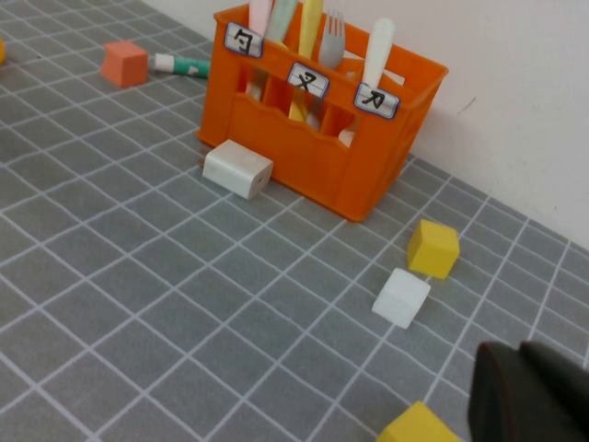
Is the point at <499, 214> nearer the camera than the point at <84, 14> is? (yes/no)
yes
How much distance separates the camera from the point at <380, 31> (centimetres)? Digits only.
48.3
What distance separates the point at <419, 357> from the point at <572, 349> (centimetres)? Digits only.
15.2
Quick one: depth of the point at <236, 109> (centimetres)? Digits only.
54.8
Has the point at <375, 414> got more than 79cm of space between it and the camera? (yes/no)
no
Give me the range from the camera to the point at <572, 349>. In centimetres, please. Digits only.
47.8
Depth reading at the point at <419, 357> (centimetres)? Digits only.
42.4
